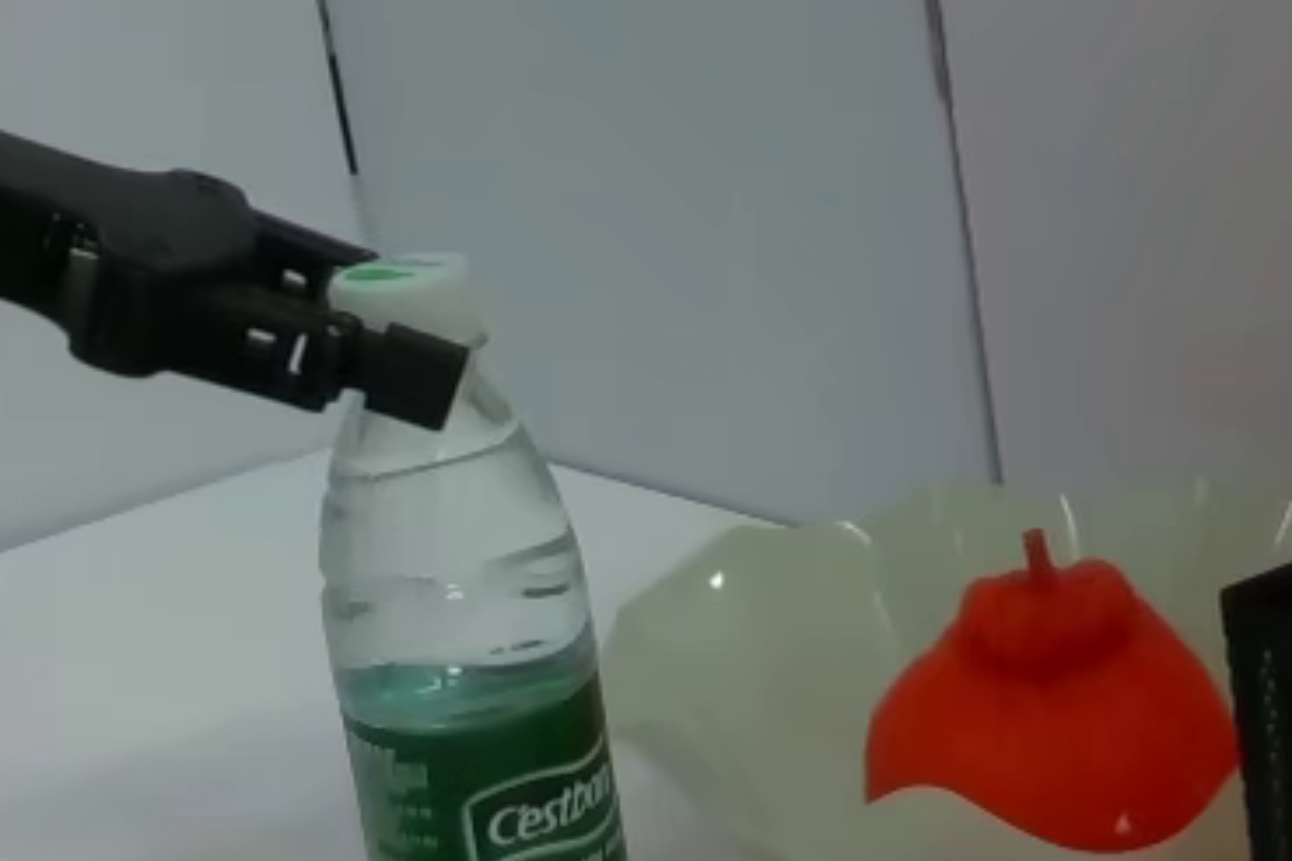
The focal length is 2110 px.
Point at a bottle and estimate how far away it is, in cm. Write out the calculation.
Location: (456, 617)
Endpoints: (347, 738), (599, 696)
Apparent size = sqrt((599 - 347)^2 + (738 - 696)^2) = 255 px
Actual size: about 5.7 cm
Distance from the camera = focal length * actual size / apparent size = 2110 * 5.7 / 255 = 47.2 cm
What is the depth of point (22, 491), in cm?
97.6
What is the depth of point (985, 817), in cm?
45.1
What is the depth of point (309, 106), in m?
1.026
